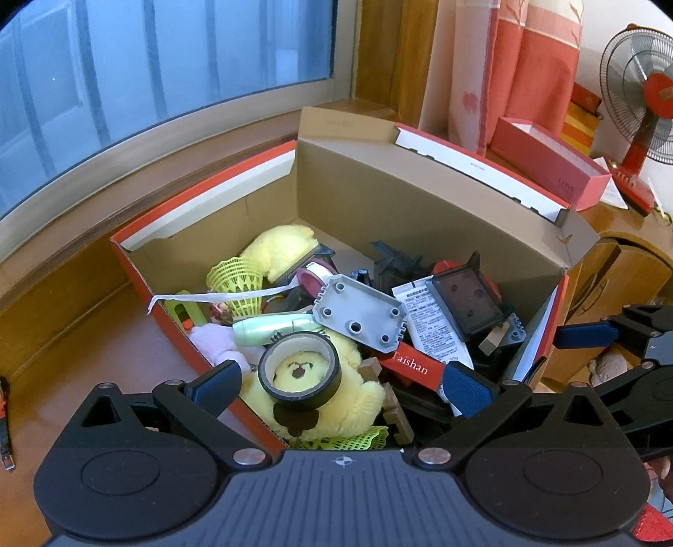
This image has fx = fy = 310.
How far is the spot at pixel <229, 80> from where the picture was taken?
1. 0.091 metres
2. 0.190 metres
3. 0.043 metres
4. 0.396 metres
4. 0.396 metres

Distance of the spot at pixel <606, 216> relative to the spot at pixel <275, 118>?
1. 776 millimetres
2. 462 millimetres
1. 776 millimetres

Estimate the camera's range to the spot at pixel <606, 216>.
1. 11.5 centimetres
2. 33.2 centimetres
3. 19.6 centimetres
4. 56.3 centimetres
4. 56.3 centimetres

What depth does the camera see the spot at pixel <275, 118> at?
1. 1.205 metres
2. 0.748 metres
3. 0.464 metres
3. 0.464 metres

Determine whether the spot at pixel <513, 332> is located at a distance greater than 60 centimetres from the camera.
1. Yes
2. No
2. No

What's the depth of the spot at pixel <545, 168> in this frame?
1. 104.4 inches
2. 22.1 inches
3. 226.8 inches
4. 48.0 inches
2. 22.1 inches

